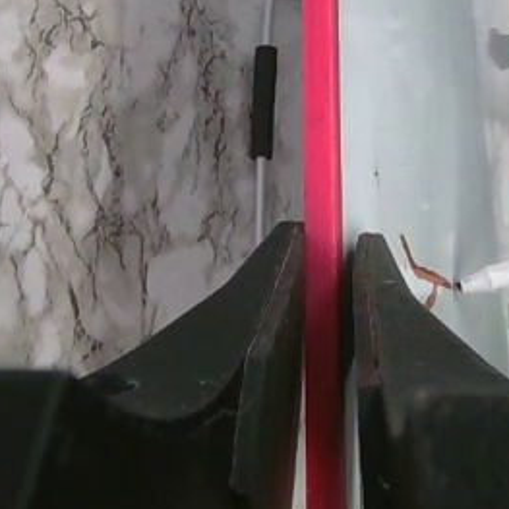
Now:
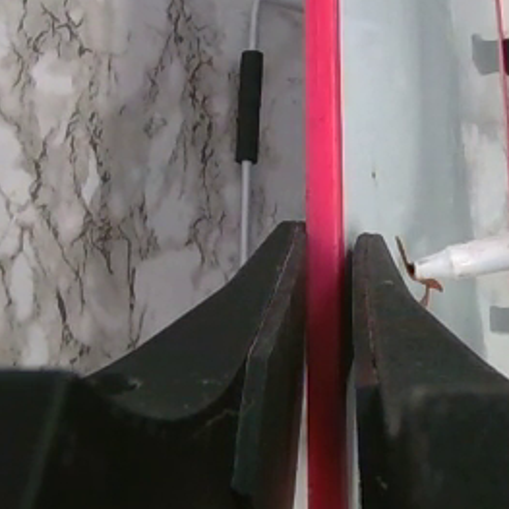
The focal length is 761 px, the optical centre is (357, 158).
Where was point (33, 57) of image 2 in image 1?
[46, 50]
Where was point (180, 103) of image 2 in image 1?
[193, 97]
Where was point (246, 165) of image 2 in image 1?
[261, 160]
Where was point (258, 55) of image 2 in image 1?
[272, 49]
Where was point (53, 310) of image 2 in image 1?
[65, 305]
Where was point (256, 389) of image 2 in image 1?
on the gripper
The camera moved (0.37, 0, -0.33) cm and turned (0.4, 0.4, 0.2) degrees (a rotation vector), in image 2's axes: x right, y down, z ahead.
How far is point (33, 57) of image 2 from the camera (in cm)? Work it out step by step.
Match in image 1: (46, 50)
Lens distortion: small
Without the rotation = (46, 50) rotated by (-0.4, -0.4, -0.2) degrees = (40, 56)
Shift in x = 40 - 33 = 7 px, too small to triangulate
Depth by eye ~ 30.4 cm
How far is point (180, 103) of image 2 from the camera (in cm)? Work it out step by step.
Match in image 1: (193, 97)
Lens distortion: small
Without the rotation = (193, 97) rotated by (-0.4, -0.4, -0.2) degrees = (187, 103)
Shift in x = 187 - 180 = 7 px, too small to triangulate
Depth by eye ~ 33.4 cm
